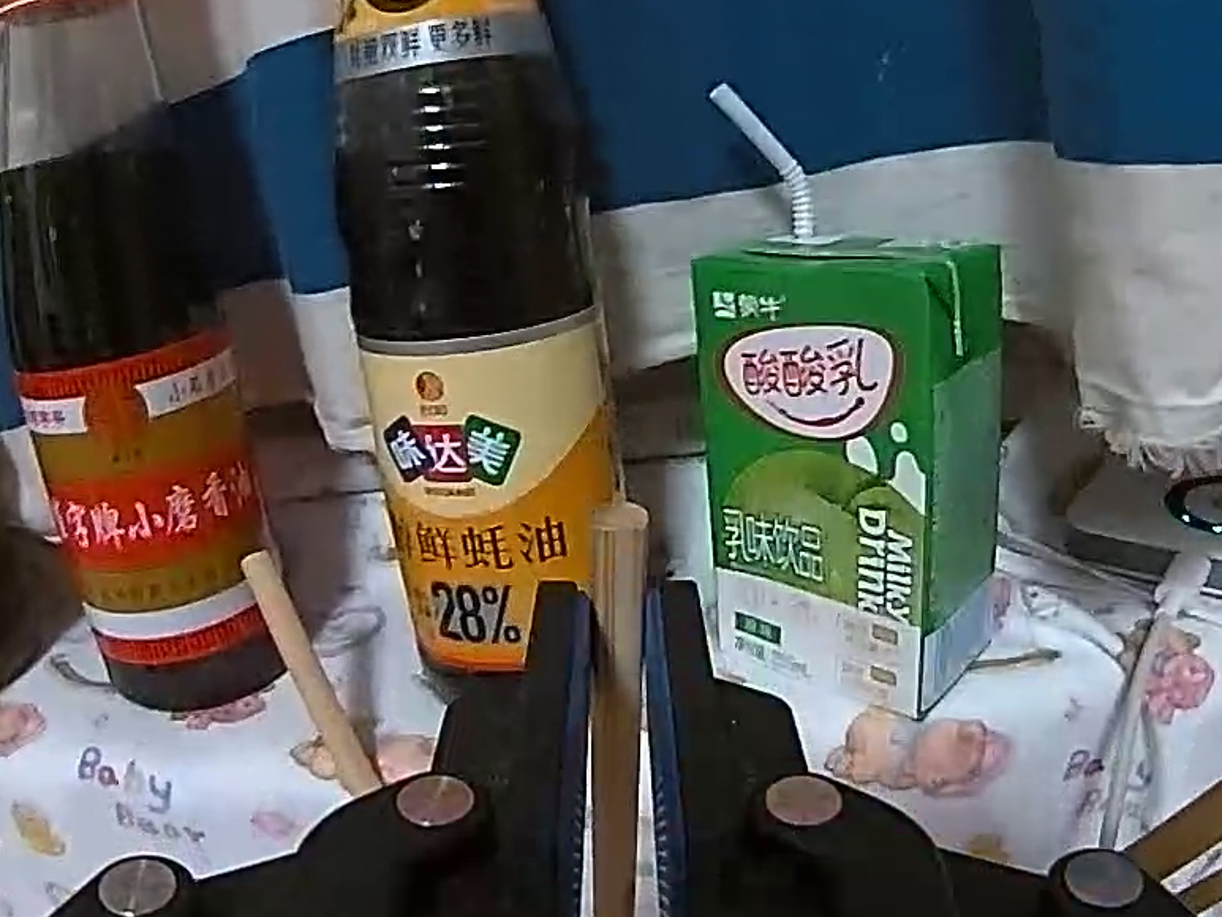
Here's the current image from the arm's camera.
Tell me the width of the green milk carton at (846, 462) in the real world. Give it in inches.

2.9 inches

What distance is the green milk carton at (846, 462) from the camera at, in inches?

8.4 inches

